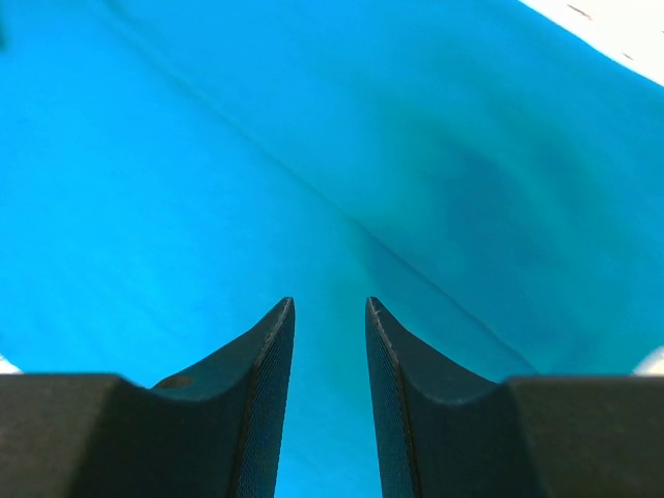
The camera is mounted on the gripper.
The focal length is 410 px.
The distance from the camera to the spot at pixel column 131, row 56 is 20.4 cm.
Along the camera's viewing axis, the spot at pixel column 12, row 205 is 26.1 cm out.
The spot at pixel column 570, row 107 lies at roughly 14.6 cm from the camera.
The spot at pixel column 7, row 158 has a depth from the camera of 25.3 cm.
Measured point to point, the spot at pixel column 54, row 338 and the spot at pixel column 526, row 381 are 32.1 cm apart.
As far as I can tell, the spot at pixel column 526, row 381 is 3.4 cm from the camera.
Relative to the camera, the spot at pixel column 56, row 354 sits at a depth of 27.8 cm.
The distance from the camera to the spot at pixel column 54, row 338 is 27.5 cm.
